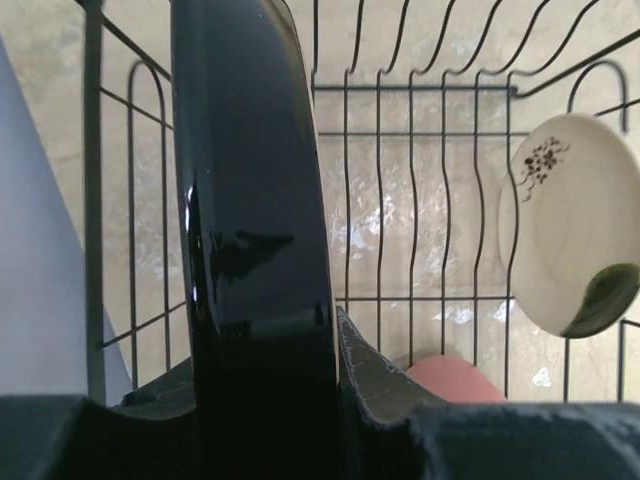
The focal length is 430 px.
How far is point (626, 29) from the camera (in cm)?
36.8
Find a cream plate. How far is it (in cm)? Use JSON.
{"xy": [581, 212], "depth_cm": 27.0}
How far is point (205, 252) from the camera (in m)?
0.075
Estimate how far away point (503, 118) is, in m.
0.369
